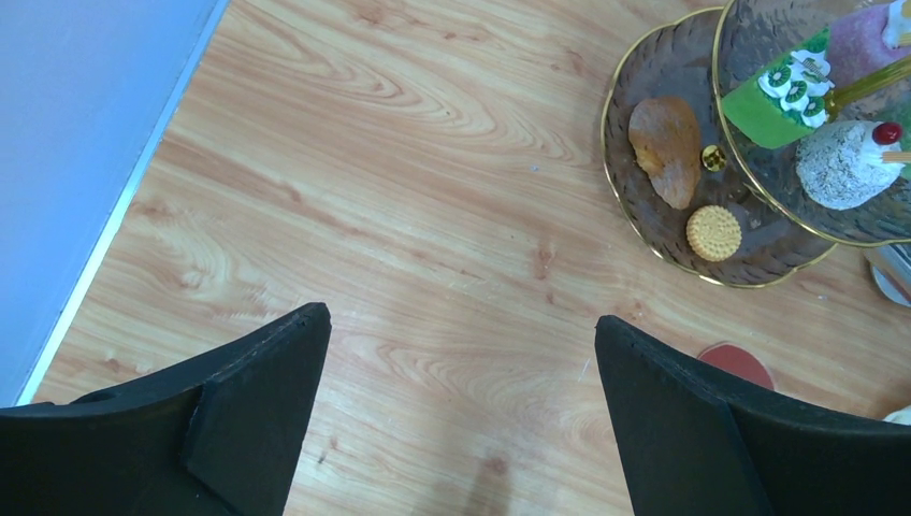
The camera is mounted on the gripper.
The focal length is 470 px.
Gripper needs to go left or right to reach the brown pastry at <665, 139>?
Right.
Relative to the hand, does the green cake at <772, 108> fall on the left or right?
Right.
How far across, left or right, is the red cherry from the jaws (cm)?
Right by 24.6 centimetres.
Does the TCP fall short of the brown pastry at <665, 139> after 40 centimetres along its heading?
Nope.
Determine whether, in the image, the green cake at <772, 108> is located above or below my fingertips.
Above.
